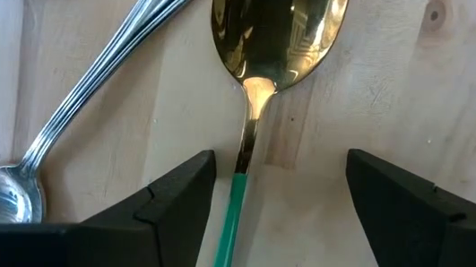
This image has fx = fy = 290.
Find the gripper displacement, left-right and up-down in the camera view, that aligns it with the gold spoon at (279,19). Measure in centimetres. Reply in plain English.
Adjust 0.2 centimeters left and 5.1 centimeters up.
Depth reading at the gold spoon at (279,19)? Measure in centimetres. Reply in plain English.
Its depth is about 9.5 centimeters.
